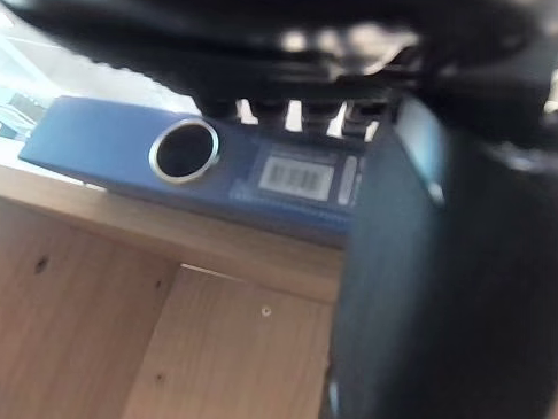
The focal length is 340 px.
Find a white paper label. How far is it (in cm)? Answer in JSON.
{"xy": [300, 176], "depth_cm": 10.4}
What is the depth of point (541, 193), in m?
0.042
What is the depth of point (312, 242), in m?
0.109
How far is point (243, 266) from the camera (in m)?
0.124
